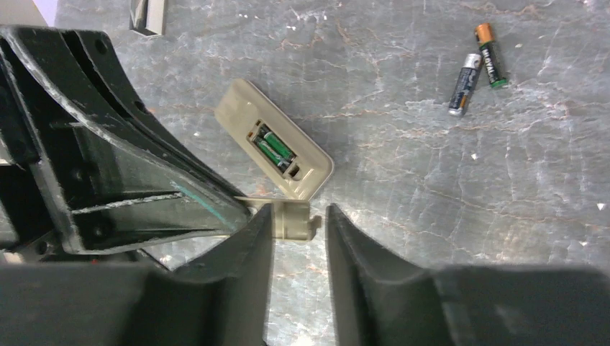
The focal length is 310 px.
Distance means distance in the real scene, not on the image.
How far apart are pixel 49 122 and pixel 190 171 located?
0.059m

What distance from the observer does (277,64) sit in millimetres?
290

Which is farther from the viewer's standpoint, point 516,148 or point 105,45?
point 516,148

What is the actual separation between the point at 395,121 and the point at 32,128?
214 mm

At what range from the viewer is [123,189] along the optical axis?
15.1 cm

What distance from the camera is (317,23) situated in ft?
0.886

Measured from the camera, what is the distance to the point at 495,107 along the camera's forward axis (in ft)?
0.677

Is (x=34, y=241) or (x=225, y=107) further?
(x=225, y=107)

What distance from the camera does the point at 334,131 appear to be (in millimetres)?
262

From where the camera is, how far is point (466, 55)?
215 millimetres

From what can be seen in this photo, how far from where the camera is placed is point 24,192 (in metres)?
0.132

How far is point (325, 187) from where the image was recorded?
265 mm

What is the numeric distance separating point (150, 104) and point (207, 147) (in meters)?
0.111

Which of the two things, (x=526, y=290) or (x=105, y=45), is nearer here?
(x=526, y=290)

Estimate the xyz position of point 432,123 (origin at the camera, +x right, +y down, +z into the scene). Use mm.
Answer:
(94, -37, 225)

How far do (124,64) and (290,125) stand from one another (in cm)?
28.5

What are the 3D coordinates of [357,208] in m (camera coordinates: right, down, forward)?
(0.044, 0.028, 0.252)

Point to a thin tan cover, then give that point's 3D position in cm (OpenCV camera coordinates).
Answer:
(291, 220), at (-0.6, 2.3, 15.3)
